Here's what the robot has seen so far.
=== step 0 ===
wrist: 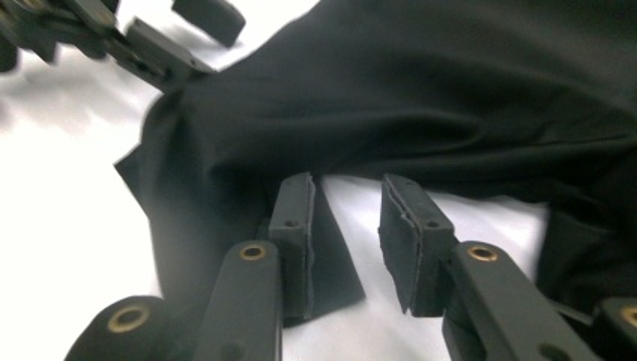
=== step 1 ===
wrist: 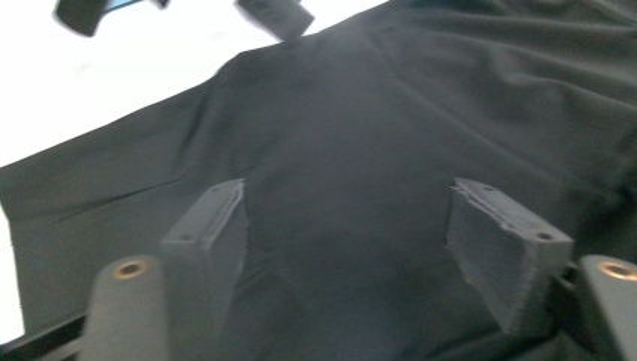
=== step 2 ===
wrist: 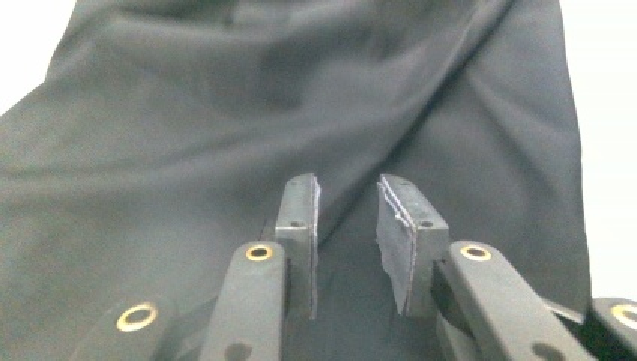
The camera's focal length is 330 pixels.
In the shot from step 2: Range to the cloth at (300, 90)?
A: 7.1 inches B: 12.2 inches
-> A
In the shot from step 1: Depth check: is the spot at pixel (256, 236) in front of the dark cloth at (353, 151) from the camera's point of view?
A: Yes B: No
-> A
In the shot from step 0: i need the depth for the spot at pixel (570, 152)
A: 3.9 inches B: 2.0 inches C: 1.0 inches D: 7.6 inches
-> A
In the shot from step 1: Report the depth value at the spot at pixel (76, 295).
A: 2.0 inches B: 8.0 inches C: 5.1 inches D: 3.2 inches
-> C
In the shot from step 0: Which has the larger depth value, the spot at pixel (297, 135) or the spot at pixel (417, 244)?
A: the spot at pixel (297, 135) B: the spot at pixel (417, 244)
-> A
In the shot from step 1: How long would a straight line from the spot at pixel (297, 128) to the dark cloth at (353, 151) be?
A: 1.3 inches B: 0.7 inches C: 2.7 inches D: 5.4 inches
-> A
